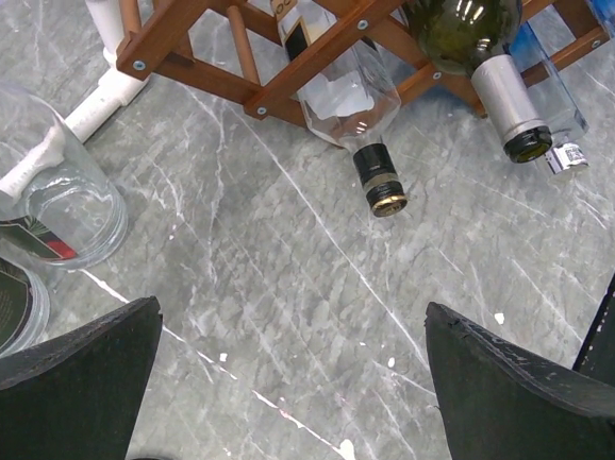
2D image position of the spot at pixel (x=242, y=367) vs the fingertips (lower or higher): lower
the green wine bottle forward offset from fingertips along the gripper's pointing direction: 23.6cm
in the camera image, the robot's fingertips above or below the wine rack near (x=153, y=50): below
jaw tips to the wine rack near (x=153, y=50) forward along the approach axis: 20.6cm
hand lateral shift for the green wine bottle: 10.8cm right
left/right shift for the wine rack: 9.6cm left
